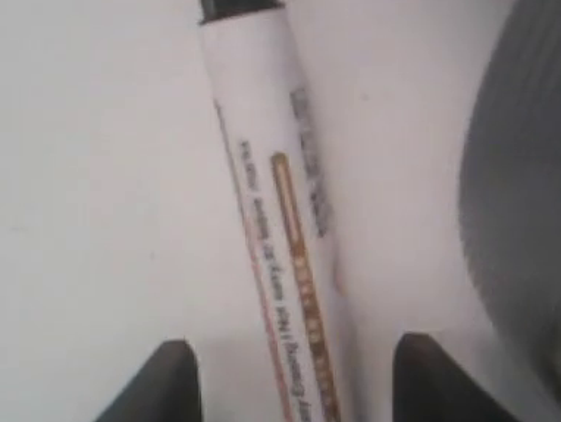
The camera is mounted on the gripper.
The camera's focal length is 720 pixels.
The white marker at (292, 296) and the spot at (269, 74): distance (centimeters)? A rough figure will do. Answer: About 4 cm.
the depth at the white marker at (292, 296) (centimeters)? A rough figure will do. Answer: About 12 cm.
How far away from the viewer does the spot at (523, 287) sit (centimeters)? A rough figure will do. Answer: About 13 cm.
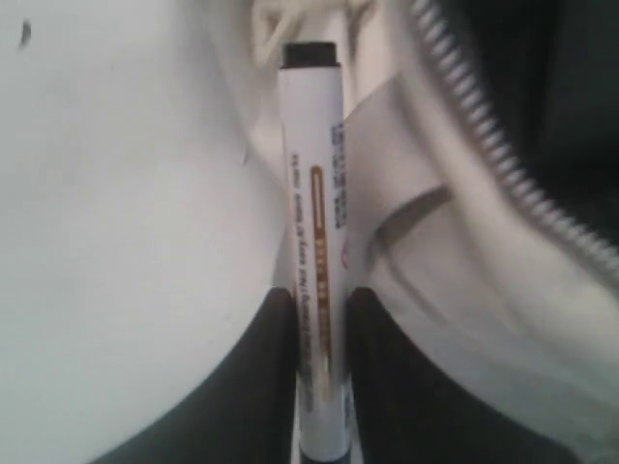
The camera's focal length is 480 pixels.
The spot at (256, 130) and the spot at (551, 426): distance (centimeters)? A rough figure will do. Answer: About 21 cm.
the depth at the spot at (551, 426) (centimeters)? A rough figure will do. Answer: About 24 cm.
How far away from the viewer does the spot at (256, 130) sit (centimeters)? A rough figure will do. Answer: About 23 cm.
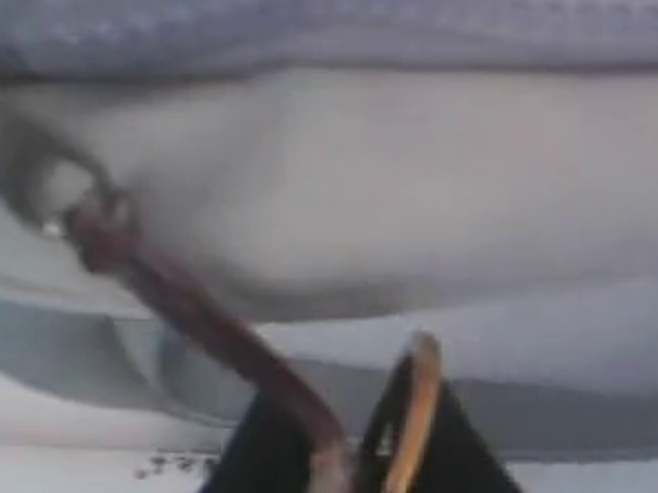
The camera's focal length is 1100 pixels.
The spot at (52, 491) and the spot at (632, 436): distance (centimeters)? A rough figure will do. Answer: About 13 cm.
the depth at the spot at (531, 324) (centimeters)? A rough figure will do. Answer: About 24 cm.
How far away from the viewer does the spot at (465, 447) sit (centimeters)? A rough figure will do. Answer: About 10 cm.
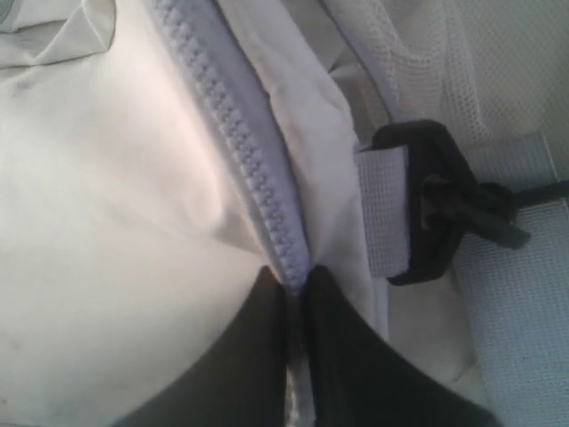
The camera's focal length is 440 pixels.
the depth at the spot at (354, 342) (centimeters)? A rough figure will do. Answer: About 8 cm.
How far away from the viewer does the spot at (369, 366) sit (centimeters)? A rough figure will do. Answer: About 7 cm.
